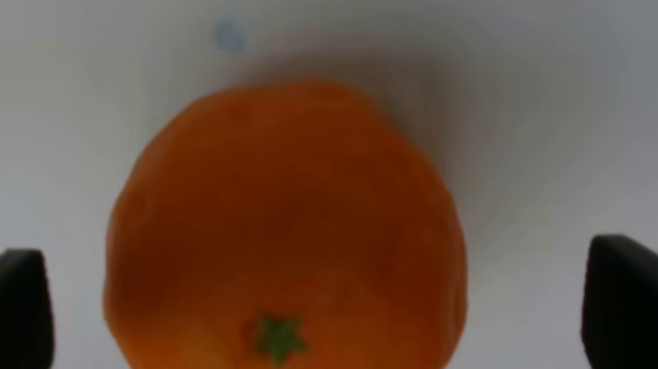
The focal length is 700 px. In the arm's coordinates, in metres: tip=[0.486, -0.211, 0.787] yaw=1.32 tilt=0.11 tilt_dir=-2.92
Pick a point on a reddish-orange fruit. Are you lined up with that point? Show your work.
Reddish-orange fruit: at (285, 241)
Where the gripper would land: (319, 281)
Error right in the picture: about -0.006 m
Error up in the picture: about 0.006 m
Picture right, in the arm's axes = (cos(yaw), sin(yaw)) = (cos(1.32), sin(1.32)) = (0.248, 0.969)
Picture up, in the arm's axes = (-sin(yaw), cos(yaw)) = (-0.969, 0.248)
Move = error right * picture right + error up * picture up = -0.006 * (0.248, 0.969) + 0.006 * (-0.969, 0.248) = (-0.007, -0.004) m
Target = tip + move = (0.486, -0.211) + (-0.007, -0.004) = (0.479, -0.215) m
Length of the move = sqrt((-0.007)^2 + (-0.004)^2) = 0.008 m
Lined up (within 0.02 m)? 0.008 < 0.02, so yes
